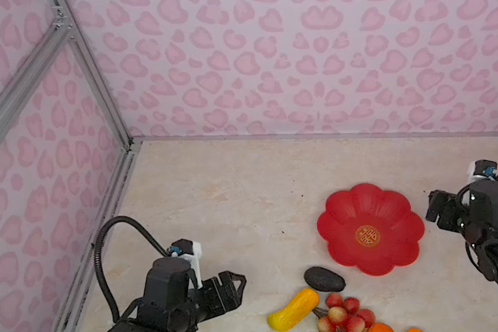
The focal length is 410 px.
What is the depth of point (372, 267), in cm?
91.4
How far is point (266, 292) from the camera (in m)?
0.923
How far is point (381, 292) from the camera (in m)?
0.923
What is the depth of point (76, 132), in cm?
103.2
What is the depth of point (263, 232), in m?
1.026
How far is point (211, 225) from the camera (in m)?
1.047
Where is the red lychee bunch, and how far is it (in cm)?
(343, 326), 79.6 cm
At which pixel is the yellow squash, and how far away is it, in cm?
(281, 320), 84.1 cm
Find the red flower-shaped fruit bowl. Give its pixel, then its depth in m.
(373, 230), 1.023 m
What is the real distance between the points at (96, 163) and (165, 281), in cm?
68.5
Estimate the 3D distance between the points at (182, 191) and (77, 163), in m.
0.267
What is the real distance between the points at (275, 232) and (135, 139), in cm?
56.6
